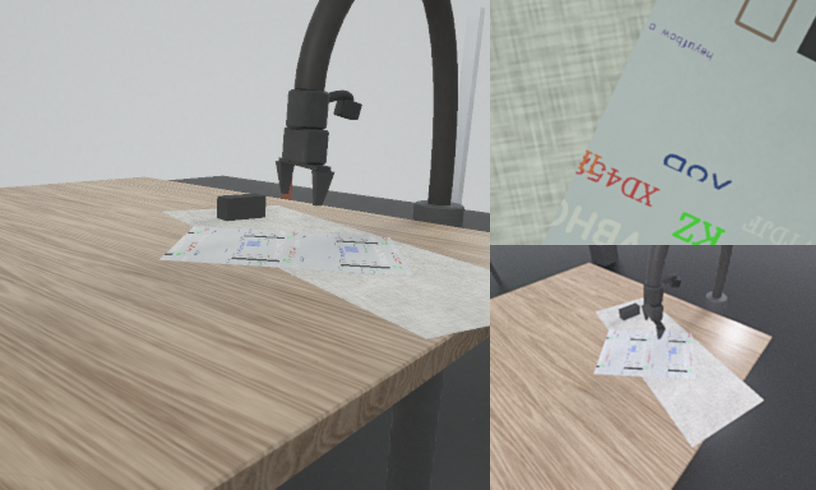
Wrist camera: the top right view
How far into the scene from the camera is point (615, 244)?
185 mm

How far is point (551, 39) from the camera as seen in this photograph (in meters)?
0.169

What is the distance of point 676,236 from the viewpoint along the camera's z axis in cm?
18.3

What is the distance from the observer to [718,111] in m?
0.173

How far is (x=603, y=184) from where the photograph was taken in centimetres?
18.0
